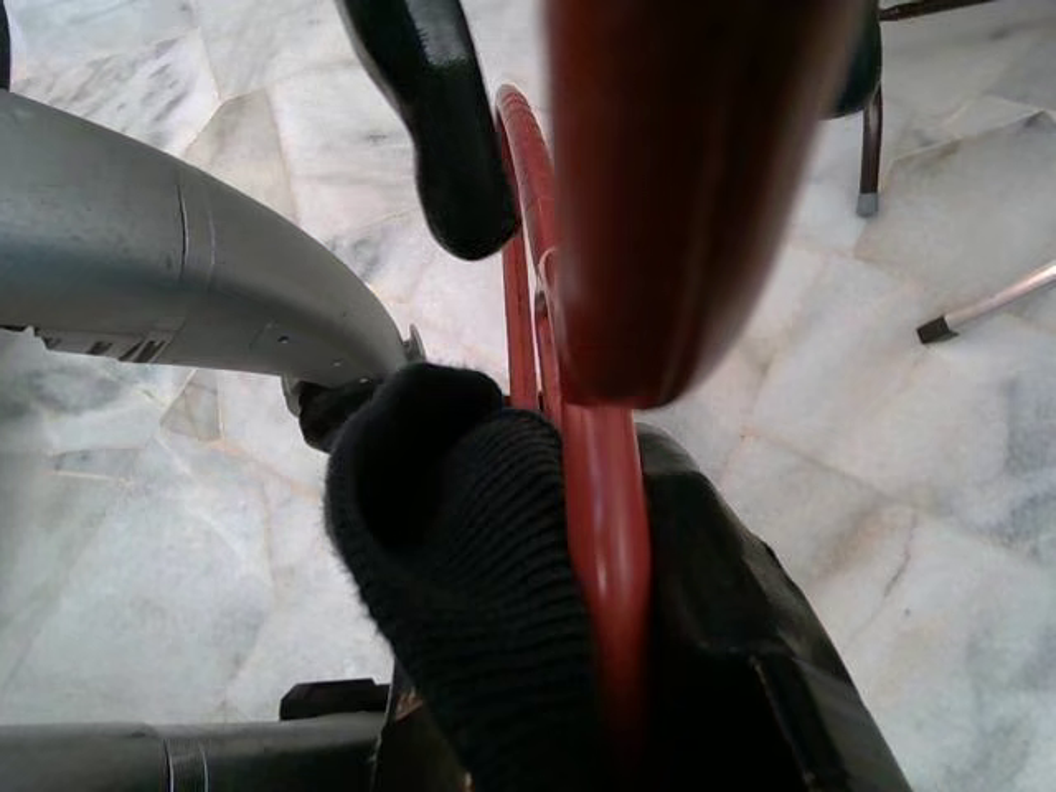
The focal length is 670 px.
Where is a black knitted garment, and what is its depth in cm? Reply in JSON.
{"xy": [446, 490], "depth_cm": 6.7}
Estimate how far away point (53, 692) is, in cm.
82.9
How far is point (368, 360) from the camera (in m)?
0.407
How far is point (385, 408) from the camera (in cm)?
7.2
